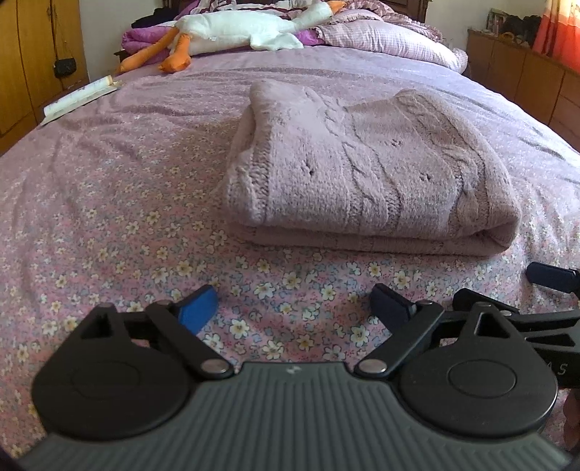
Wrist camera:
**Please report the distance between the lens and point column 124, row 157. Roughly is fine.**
253 millimeters

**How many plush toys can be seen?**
There is one plush toy.

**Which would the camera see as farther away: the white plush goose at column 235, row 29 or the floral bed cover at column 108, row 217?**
the white plush goose

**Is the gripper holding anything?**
No, the gripper isn't holding anything.

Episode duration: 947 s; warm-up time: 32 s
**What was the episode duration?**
947 s

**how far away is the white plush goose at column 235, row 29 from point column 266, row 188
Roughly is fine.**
1107 millimeters

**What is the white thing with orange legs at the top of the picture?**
A plush toy

